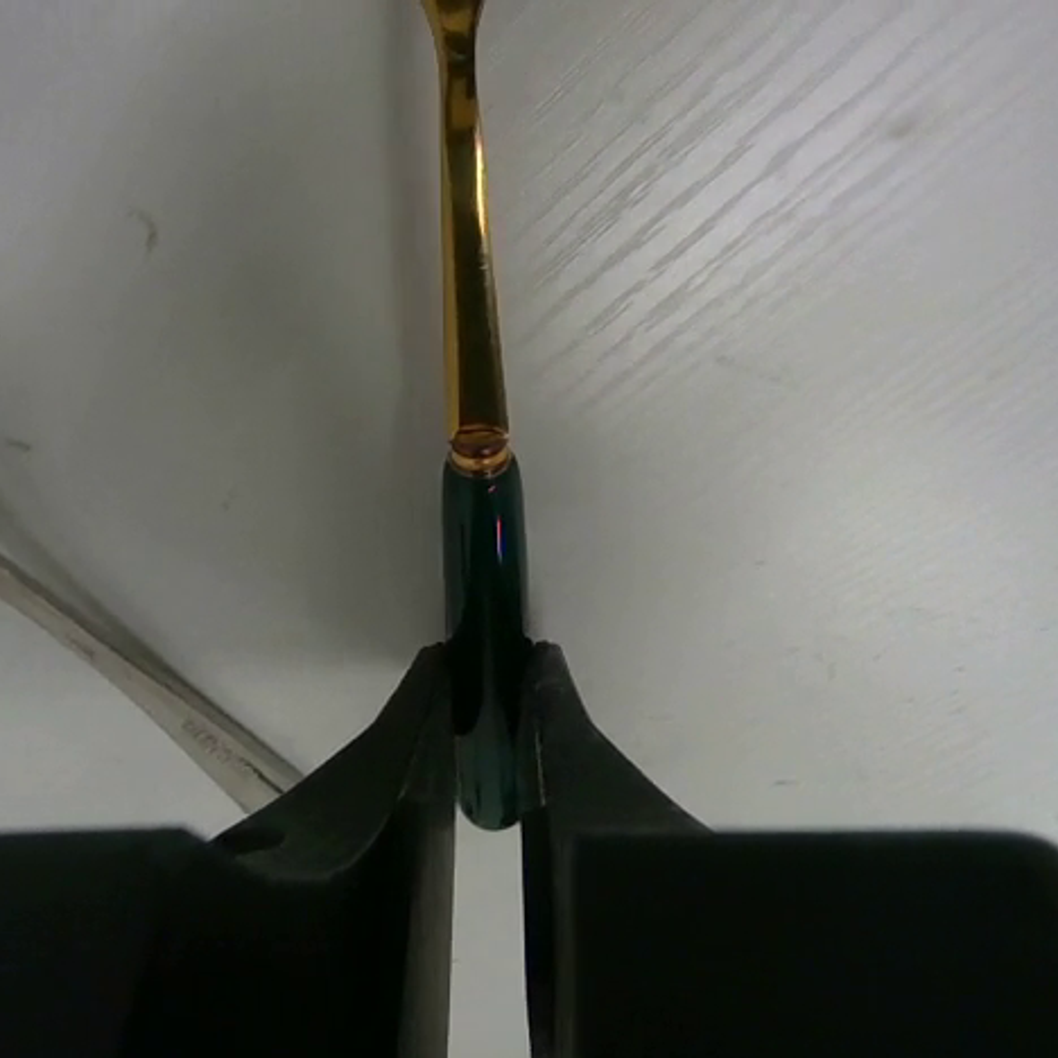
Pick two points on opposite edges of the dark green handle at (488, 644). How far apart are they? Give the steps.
Actual size ≈ 1.2 cm
Edge pixels: (451, 646), (530, 643)
Size in pixels = √((530 - 451)² + (646 - 643)²) = 79 px
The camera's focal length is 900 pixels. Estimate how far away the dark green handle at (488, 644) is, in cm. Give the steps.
Distance from the camera = focal length · actual size / size in pixels = 900 · 1.2 / 79 = 13.7 cm
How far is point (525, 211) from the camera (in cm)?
10.7
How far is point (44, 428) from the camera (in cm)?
11.8
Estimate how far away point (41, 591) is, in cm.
13.5
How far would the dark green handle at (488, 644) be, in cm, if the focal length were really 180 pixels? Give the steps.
Distance from the camera = focal length · actual size / size in pixels = 180 · 1.2 / 79 = 2.7 cm
